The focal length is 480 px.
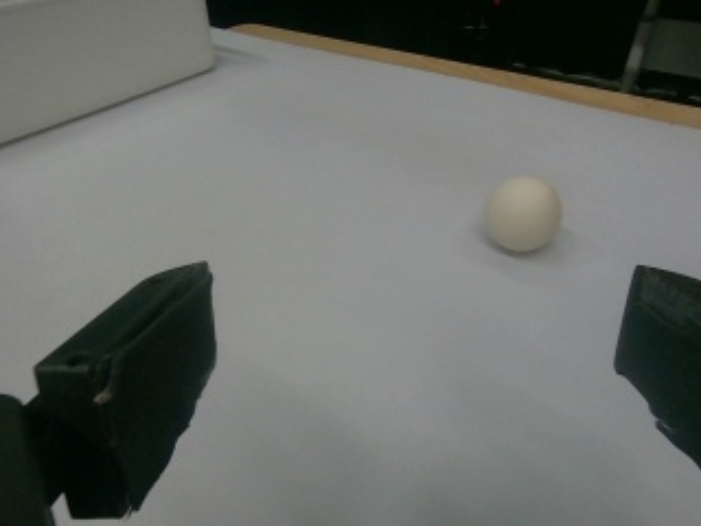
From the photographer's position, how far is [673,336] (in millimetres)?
75

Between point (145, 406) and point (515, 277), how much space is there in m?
0.22

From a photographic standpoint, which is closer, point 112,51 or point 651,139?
point 651,139

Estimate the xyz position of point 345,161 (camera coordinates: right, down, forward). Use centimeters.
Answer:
(-0.4, -7.5, 35.0)

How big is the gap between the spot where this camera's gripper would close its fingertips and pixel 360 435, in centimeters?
9.8

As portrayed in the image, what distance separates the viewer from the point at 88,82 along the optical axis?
411mm

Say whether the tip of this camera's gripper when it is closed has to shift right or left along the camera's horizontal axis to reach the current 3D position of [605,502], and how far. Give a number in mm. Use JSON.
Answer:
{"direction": "right", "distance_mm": 76}

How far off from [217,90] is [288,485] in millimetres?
396

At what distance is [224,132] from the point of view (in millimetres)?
396

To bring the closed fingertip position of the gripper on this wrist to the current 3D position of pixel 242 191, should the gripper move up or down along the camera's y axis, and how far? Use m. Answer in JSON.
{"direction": "up", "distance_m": 0.055}

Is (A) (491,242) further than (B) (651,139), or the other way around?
(B) (651,139)

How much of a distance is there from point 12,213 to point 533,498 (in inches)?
13.50

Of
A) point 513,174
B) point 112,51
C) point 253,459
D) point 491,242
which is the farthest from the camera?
point 112,51

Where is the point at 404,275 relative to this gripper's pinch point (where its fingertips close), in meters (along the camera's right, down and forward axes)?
(0.016, 0.000, 0.143)

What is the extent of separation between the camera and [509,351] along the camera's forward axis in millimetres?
214

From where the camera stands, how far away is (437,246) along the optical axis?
0.27 metres

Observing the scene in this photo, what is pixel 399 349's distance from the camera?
21.8 cm

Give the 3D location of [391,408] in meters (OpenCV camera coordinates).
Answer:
(0.017, 0.060, 0.195)

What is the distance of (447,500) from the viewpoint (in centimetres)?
16.6

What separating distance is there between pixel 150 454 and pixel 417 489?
0.412ft

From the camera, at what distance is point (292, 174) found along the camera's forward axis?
339mm

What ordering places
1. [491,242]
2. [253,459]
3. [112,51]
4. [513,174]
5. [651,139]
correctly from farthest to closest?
1. [112,51]
2. [651,139]
3. [513,174]
4. [491,242]
5. [253,459]

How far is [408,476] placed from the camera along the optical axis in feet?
0.57

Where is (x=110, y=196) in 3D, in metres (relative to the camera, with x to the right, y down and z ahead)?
(-0.162, -0.045, 0.327)

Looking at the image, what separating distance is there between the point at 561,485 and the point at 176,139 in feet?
1.18

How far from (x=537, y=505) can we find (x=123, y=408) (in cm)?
15.2

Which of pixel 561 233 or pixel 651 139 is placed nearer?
pixel 561 233
